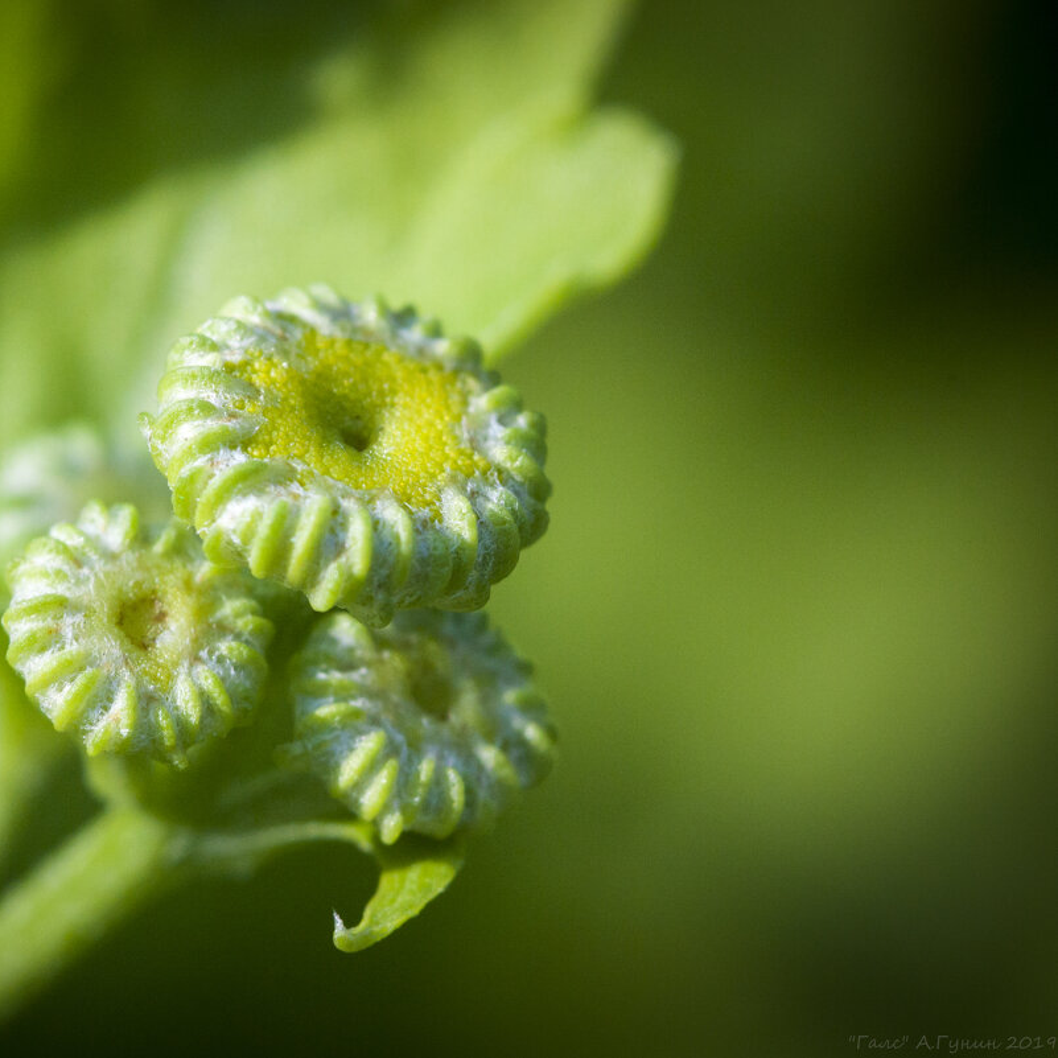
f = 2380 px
### What distance separates the cluster of buds at column 328, row 535 from the yellow flower center at column 363, row 418?
~0.4 centimetres

### How far off is the cluster of buds from whoever took this picture?
~4.3 centimetres

### In this picture, how far from the camera is the spot at column 101, row 247?
~6.3 centimetres

### So how far is the spot at column 56, row 184 from the spot at column 497, row 234?
~1.2 centimetres

